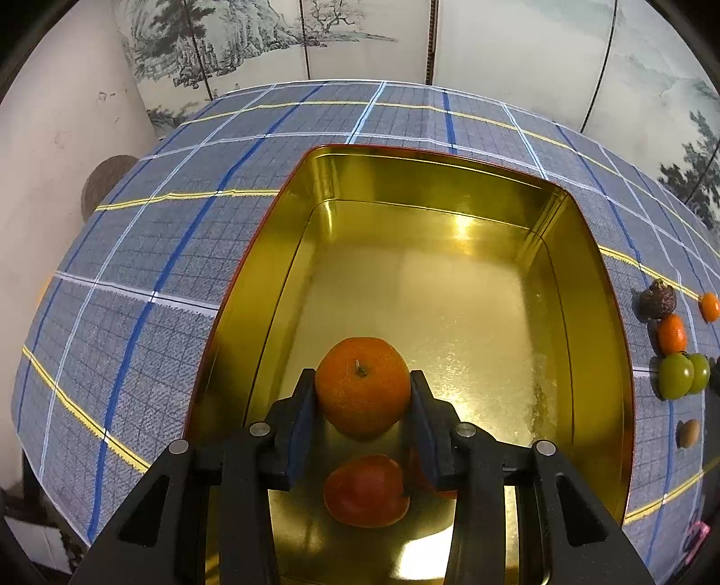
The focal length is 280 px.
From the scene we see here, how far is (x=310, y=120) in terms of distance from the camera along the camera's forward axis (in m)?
0.276

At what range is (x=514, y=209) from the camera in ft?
0.543

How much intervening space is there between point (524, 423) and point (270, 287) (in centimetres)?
14.9

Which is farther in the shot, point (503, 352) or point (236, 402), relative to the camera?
point (503, 352)

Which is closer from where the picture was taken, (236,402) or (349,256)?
(236,402)

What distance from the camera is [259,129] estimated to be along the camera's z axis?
0.275 meters

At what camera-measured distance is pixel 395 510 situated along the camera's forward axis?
0.261 feet

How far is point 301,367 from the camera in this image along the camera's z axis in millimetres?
134

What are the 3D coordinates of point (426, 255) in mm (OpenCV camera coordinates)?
(41, -30, 166)

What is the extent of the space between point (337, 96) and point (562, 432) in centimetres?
45.2

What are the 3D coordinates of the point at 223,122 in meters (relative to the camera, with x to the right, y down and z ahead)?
(-0.203, -0.270, 0.307)

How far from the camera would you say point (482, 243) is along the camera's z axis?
17.0cm

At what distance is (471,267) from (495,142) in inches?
8.11

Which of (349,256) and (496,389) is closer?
(496,389)

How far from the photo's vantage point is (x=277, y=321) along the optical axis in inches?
5.72

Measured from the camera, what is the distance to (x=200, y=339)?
0.144m

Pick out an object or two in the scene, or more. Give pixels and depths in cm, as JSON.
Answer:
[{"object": "toffee tin", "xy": [581, 287], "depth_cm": 12.4}, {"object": "tangerine", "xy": [362, 386], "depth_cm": 9.8}, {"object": "red fruit", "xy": [367, 490], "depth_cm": 8.2}]

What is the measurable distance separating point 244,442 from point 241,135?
340 mm
